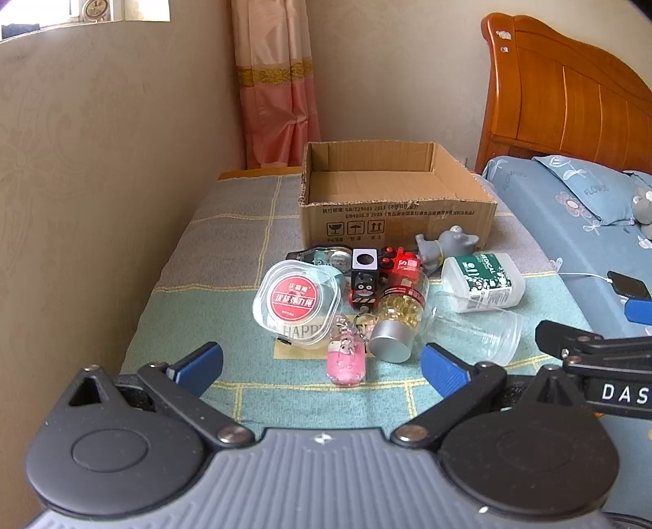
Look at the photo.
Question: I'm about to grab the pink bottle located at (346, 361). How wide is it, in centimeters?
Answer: About 3 cm.

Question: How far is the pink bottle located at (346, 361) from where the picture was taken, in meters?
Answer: About 0.25 m.

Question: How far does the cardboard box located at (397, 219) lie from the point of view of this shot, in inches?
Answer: About 13 in.

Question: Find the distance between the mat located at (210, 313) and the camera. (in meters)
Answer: About 0.32 m.

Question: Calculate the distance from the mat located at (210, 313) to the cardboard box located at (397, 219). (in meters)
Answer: About 0.24 m.

